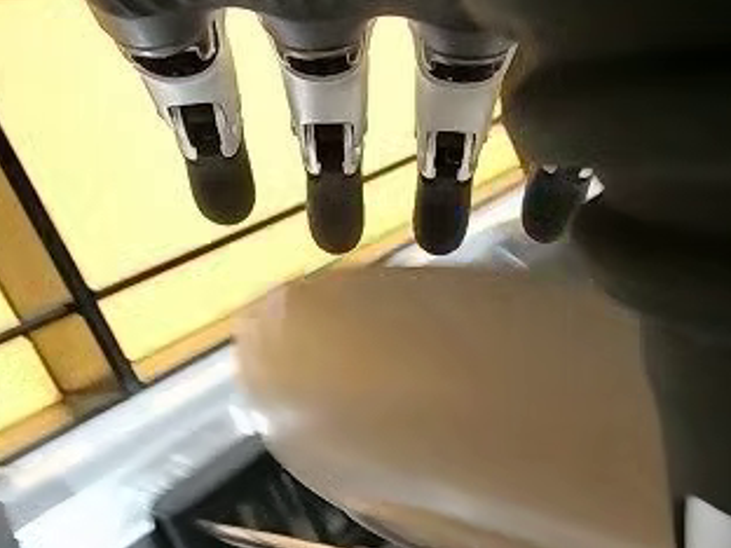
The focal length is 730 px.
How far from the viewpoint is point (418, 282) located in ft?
0.65

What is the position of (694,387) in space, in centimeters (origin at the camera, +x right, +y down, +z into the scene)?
(3.2, 1.1, 7.1)

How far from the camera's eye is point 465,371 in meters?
0.19

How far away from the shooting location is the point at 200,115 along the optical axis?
161 millimetres

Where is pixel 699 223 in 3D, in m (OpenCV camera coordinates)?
(0.027, -0.004, 0.062)

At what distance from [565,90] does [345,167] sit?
5.25 inches

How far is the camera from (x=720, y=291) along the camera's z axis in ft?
0.20

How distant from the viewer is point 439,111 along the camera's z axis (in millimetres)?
173

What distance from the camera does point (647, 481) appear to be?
0.16 meters

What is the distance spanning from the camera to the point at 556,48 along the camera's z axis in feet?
0.21

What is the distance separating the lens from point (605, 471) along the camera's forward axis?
6.61 inches

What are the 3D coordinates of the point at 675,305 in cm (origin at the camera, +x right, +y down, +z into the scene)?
(2.8, 0.3, 6.6)

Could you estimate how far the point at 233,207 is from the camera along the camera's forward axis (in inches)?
7.18
